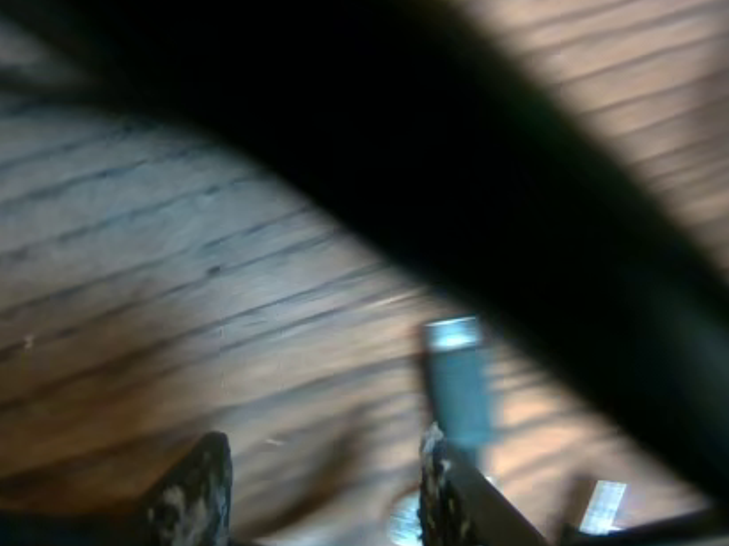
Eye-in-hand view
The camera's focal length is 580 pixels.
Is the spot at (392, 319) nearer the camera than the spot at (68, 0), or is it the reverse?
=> spot at (68, 0)
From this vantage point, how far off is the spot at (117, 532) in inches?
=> 2.4
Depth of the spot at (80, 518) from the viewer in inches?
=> 3.6
